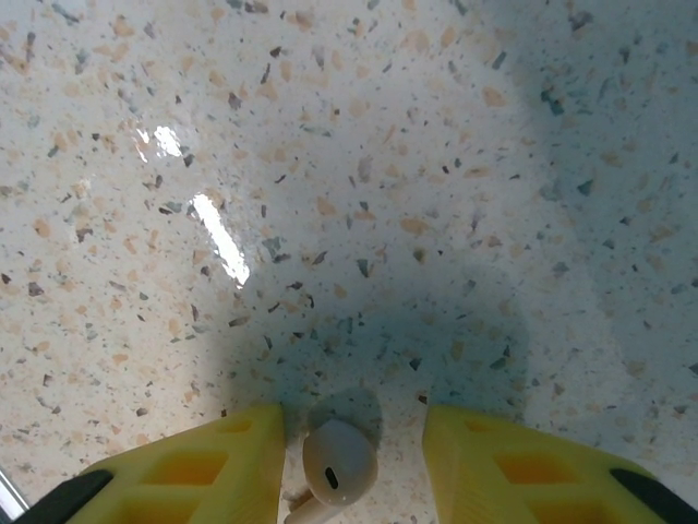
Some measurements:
(1) What distance separates the spot at pixel (505, 56) from the camera in m? Number only.
Solution: 0.071
(2) the depth at the spot at pixel (276, 69) in m? Number only.
Solution: 0.074
(3) Let me know the depth of the spot at pixel (501, 459). Give it in m. Number only.
Solution: 0.070
(4) Tell me how far into the scene the spot at pixel (584, 385) sits, measured from the camera. Give it in m. Number only.
Solution: 0.086
(5) From the camera, how far is the spot at pixel (335, 163) in m? Number only.
Solution: 0.078
(6) Checking: how far is the spot at pixel (642, 96) from the spot at pixel (335, 163) in m? Number only.
Solution: 0.053
(7) Distance of the spot at pixel (127, 155) from camera < 0.2 metres? Answer yes or no.
Solution: Yes.
